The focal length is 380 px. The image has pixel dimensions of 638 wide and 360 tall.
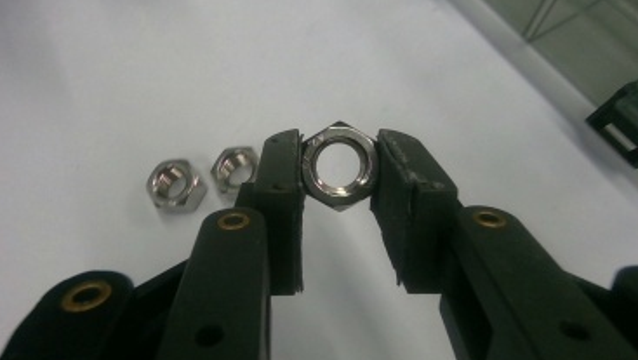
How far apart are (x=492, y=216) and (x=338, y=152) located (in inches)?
3.81

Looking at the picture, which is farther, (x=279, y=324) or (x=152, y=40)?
(x=152, y=40)

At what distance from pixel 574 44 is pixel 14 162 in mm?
259

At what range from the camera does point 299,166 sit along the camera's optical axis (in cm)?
9.1

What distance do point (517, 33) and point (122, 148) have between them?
19.5 centimetres

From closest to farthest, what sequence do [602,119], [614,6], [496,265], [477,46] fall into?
[496,265]
[614,6]
[602,119]
[477,46]

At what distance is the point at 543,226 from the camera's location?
147 mm

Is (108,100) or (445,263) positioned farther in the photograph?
(108,100)

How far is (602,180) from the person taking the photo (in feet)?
0.496

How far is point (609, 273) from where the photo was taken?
0.139 metres

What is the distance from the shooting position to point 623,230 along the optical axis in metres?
0.144

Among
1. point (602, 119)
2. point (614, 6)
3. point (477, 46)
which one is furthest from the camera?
point (477, 46)

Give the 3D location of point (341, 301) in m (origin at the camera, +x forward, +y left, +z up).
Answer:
(0.144, -0.009, -0.046)

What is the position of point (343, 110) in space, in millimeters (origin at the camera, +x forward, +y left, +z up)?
(174, -11, 32)

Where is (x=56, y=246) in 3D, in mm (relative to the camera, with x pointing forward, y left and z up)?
(164, 116, -29)

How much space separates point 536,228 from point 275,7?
0.534 ft

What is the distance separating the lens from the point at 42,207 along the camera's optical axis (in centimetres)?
17.2

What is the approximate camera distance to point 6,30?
0.695 feet

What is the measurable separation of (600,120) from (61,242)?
23.3 cm

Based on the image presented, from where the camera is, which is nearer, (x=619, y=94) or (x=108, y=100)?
(x=619, y=94)

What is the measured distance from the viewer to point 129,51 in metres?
0.198

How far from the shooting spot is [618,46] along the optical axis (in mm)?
137

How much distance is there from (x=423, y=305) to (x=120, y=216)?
13.3 centimetres
